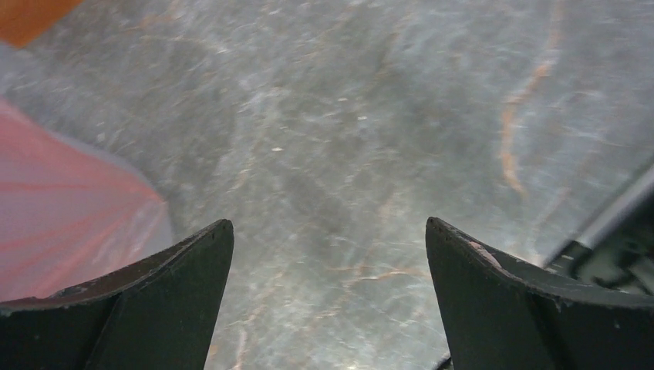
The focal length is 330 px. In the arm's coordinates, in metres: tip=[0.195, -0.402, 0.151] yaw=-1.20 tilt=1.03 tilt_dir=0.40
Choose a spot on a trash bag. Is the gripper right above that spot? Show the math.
Trash bag: at (85, 221)
Where the gripper would land: (338, 231)
Offset right in the image ~ -0.228 m
Offset up in the image ~ 0.012 m
Image right, in the arm's axes = (cos(yaw), sin(yaw)) = (cos(-1.20), sin(-1.20)) = (0.362, -0.932)
Image up, in the arm's axes = (-sin(yaw), cos(yaw)) = (0.932, 0.362)
Move = offset right * image right + offset up * image up = -0.228 * (0.362, -0.932) + 0.012 * (0.932, 0.362) = (-0.071, 0.217) m
Target = tip + move = (0.195, -0.402) + (-0.071, 0.217) = (0.124, -0.185) m
Length of the move = sqrt((-0.071)**2 + 0.217**2) = 0.228 m
Lined up (within 0.02 m)? 0.228 >= 0.02, so no
